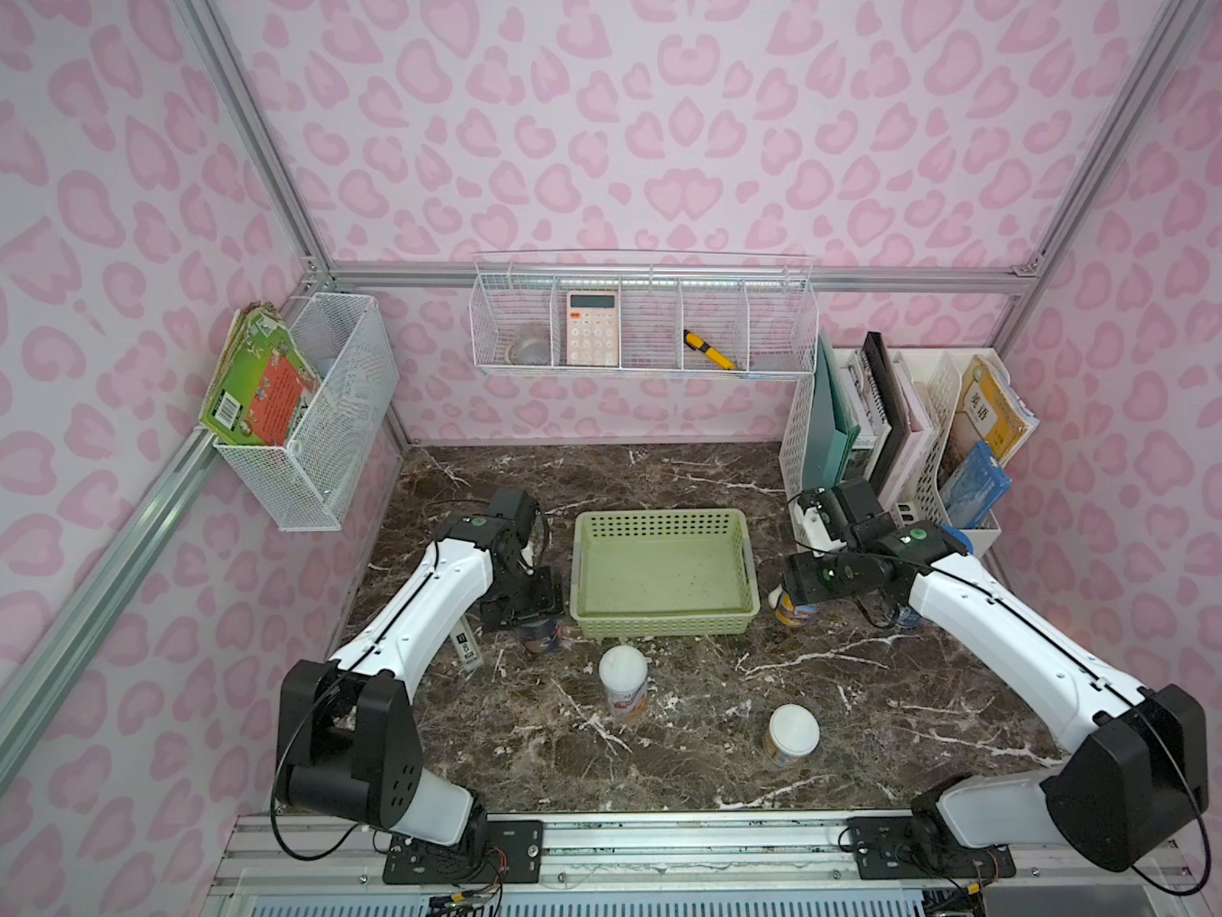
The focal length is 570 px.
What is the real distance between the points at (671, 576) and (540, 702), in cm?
30.7
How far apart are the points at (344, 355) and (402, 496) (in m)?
0.404
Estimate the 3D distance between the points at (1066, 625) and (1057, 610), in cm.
2.8
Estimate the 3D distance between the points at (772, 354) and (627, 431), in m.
0.370
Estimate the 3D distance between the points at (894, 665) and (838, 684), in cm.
10.1
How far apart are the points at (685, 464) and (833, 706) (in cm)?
54.4
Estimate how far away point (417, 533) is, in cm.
109.0
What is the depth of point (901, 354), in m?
0.995
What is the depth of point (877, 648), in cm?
93.8
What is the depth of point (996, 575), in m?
1.039
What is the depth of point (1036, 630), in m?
0.482
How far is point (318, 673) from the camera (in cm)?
44.3
